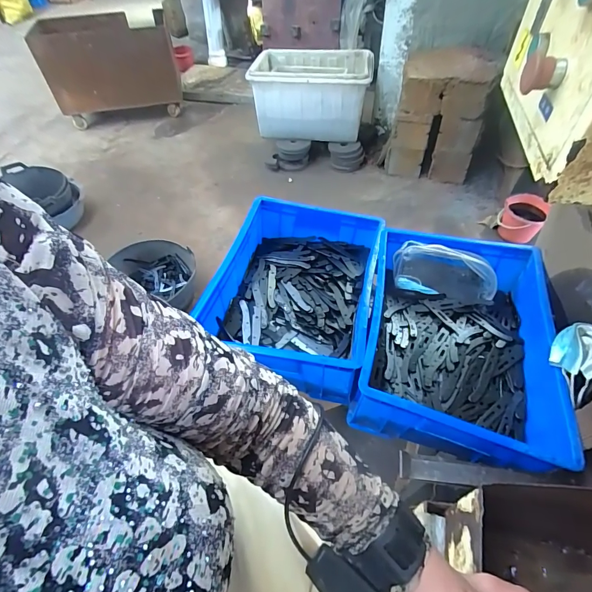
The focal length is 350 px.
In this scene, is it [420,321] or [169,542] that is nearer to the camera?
[169,542]

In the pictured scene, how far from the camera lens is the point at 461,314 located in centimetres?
71.2

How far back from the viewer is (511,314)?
2.425 feet

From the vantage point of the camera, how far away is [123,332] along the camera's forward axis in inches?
8.31

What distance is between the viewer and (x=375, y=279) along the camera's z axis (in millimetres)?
674

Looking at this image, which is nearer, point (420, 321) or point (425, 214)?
point (420, 321)

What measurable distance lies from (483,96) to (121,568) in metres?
2.245

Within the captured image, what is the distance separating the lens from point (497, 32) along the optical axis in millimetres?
2128

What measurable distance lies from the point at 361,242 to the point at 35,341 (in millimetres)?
744

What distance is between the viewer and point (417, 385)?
2.031ft

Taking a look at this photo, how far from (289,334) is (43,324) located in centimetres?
53.6

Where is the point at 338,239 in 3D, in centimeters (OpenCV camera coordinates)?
(10.2, -13.7, 85.2)

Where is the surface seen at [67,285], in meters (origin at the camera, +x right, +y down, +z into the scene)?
(-0.122, -0.006, 0.188)

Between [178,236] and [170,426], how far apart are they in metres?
1.750

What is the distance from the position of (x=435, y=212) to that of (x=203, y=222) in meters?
1.409

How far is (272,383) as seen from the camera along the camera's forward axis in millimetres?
298

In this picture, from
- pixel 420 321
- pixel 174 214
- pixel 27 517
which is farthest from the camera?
pixel 174 214

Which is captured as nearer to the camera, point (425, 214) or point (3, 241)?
point (3, 241)

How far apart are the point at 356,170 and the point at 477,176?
2.375 ft

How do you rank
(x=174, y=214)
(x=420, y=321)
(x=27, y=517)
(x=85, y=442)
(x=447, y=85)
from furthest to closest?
(x=174, y=214) > (x=447, y=85) > (x=420, y=321) > (x=85, y=442) > (x=27, y=517)

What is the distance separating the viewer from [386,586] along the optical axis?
274 millimetres

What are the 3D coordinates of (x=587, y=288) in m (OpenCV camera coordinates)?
(0.447, -0.012, 0.542)

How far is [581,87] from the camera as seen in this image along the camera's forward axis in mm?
336
